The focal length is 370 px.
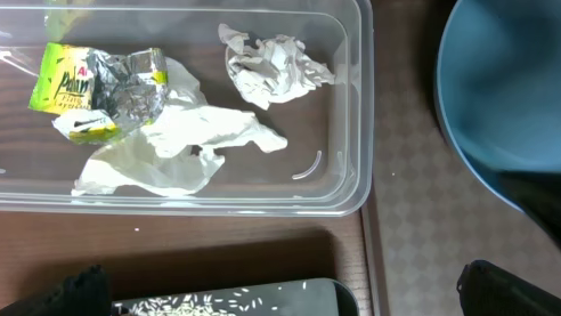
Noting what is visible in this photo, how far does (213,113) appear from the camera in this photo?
262 millimetres

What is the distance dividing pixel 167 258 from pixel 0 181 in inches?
6.01

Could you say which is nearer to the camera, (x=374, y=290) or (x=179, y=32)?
(x=179, y=32)

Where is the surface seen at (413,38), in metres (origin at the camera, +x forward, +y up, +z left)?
(0.300, 0.098, -0.109)

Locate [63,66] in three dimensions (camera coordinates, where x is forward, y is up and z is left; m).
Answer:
(0.295, 0.073, 0.175)

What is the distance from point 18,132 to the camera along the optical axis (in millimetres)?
305

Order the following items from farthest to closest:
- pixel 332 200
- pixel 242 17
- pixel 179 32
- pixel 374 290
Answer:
pixel 374 290 > pixel 179 32 > pixel 242 17 > pixel 332 200

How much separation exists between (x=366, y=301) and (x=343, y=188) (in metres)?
0.133

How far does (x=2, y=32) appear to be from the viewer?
0.282 metres

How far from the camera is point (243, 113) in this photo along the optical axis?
274 millimetres

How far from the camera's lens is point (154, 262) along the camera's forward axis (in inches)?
11.84

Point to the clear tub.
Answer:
[363, 94]

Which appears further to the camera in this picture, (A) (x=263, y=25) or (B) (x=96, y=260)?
(B) (x=96, y=260)

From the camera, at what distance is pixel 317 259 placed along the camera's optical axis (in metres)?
0.298

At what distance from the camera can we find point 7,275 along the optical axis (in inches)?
11.93

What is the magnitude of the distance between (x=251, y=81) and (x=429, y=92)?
0.486ft

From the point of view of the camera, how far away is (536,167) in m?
0.293

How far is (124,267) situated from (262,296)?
11.4 centimetres
